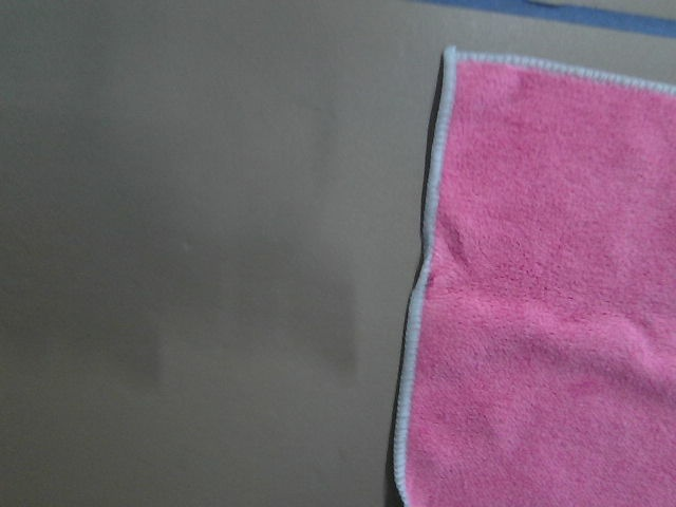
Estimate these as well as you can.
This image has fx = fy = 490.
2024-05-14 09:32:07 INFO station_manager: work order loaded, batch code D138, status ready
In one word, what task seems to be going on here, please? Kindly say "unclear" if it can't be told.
Unclear
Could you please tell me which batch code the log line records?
D138
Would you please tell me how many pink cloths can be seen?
One pink cloth
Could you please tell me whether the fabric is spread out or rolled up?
Spread out
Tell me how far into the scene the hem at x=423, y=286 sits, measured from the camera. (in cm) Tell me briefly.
Its depth is about 23.1 centimeters.
